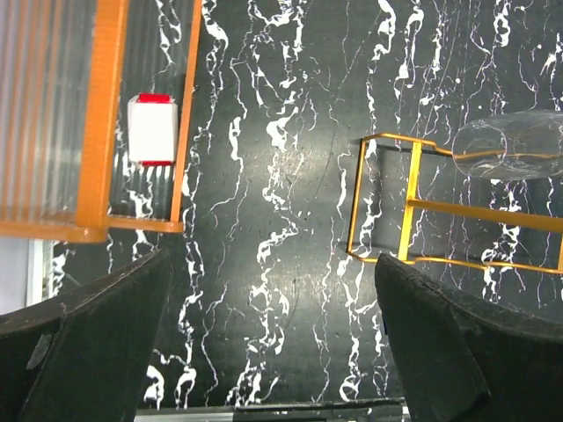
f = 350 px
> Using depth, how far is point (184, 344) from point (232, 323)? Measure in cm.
6.4cm.
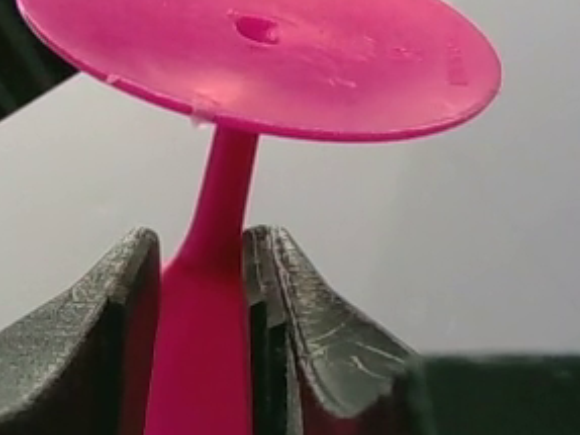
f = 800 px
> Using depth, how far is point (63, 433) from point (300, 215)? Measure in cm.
61.8cm.
